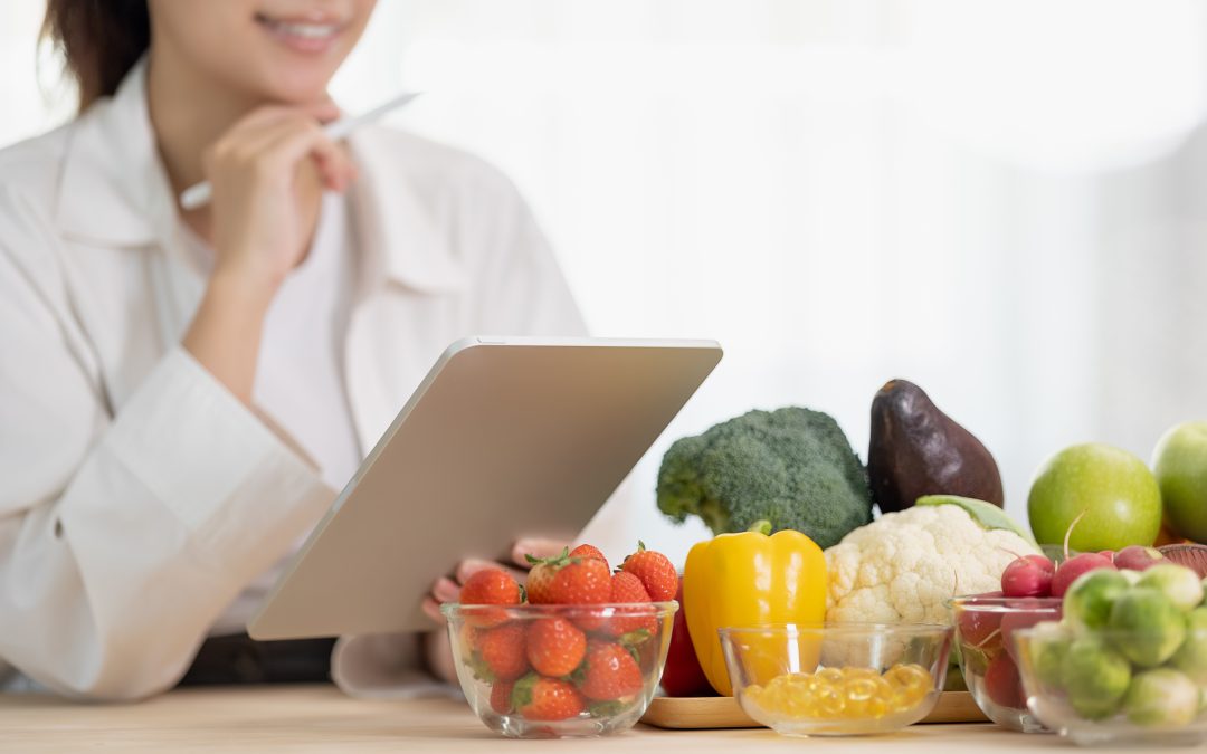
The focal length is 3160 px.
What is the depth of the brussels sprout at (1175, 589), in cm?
158.7
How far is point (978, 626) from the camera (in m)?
1.662
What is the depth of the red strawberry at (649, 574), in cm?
172.2
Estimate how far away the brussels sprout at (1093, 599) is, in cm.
158.6
